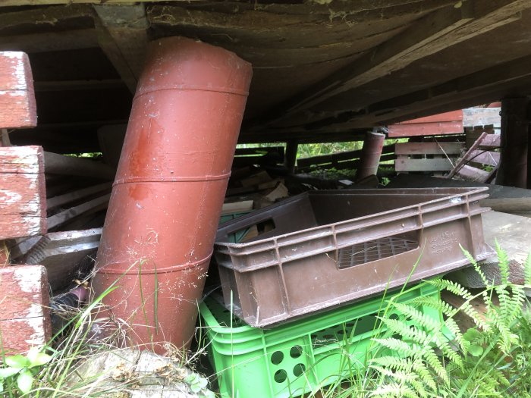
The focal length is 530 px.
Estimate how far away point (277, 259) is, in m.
1.02
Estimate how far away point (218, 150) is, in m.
1.09
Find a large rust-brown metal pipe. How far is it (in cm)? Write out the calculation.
Position in the image: (170, 187)
Edges: (140, 342), (199, 44)
Size in pixels = √((199 − 140)² + (342 − 44)²) = 304 px
Actual size ≈ 61.2 cm
Distance from the camera = focal length × actual size ÷ size in pixels = 530 × 61.2 ÷ 304 = 106.7 cm
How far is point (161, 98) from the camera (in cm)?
106.7
